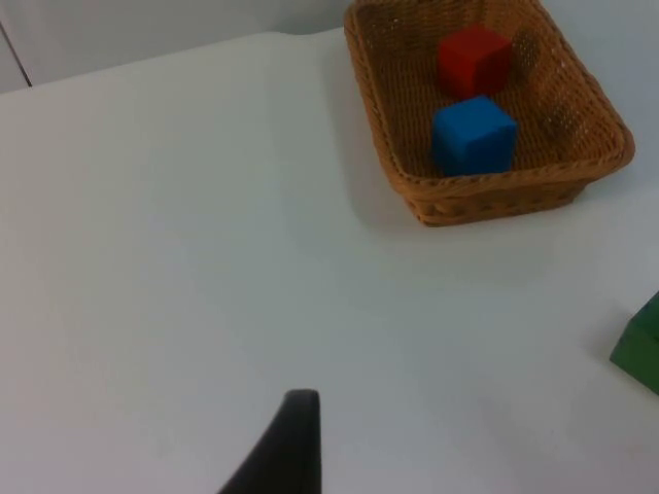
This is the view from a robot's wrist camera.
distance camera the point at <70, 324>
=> Looks like 48 centimetres.
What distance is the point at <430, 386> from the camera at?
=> Close to 44 centimetres.
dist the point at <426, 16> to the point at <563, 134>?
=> Close to 20 centimetres.
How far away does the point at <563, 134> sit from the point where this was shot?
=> Roughly 56 centimetres from the viewpoint.
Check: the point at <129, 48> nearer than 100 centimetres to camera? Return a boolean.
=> true
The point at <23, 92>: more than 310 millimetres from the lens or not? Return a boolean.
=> true
